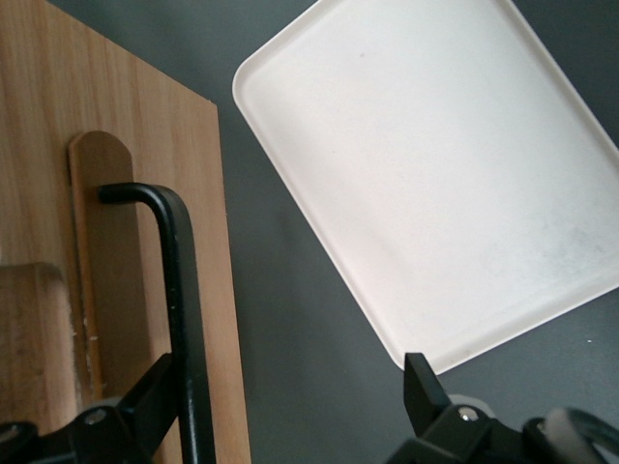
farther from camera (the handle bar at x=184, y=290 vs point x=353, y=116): point x=353, y=116
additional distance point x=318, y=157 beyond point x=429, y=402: 0.294 metres
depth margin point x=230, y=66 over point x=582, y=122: 0.084 metres
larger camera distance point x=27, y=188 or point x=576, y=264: point x=576, y=264
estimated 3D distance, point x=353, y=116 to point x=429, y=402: 0.330 metres
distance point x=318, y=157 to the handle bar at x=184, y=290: 0.287 metres
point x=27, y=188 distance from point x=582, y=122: 0.409 metres
